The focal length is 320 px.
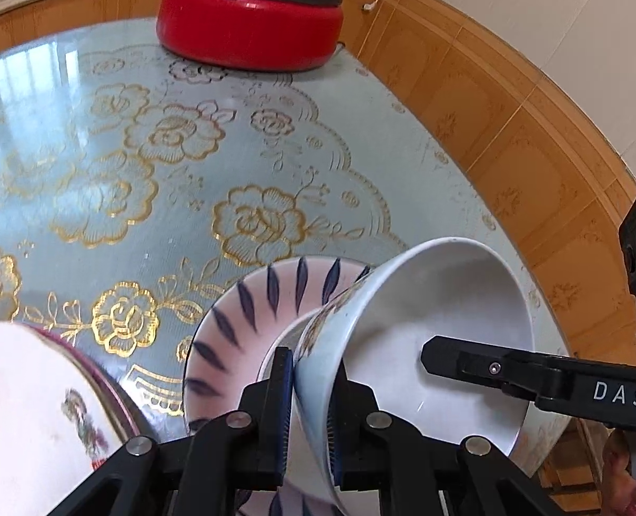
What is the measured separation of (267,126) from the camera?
36.6cm

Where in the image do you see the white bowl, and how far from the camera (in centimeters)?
(440, 326), 14.0 centimeters

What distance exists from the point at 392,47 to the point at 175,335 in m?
1.560

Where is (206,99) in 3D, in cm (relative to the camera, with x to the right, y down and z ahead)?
(-14.1, -20.5, 36.2)

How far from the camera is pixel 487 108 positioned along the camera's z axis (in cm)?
98.8

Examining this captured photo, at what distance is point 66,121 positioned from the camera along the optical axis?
27.5 centimetres

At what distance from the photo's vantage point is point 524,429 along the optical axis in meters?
0.259

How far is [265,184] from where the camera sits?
12.34 inches

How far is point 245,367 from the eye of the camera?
7.90 inches

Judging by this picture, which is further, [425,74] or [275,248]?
[425,74]

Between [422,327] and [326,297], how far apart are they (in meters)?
0.097

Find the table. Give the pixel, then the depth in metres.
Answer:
(98,157), 0.265 metres

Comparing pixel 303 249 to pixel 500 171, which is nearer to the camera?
pixel 303 249

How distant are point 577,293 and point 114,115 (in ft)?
4.175

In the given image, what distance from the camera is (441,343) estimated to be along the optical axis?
5.21 inches

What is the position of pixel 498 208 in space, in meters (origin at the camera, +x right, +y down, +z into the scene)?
(0.675, -0.188, 1.064)

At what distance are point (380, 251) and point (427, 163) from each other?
0.205 meters

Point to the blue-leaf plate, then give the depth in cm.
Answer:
(245, 305), 19.2 cm

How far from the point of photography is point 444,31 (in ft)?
3.320

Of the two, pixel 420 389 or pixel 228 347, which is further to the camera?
pixel 228 347
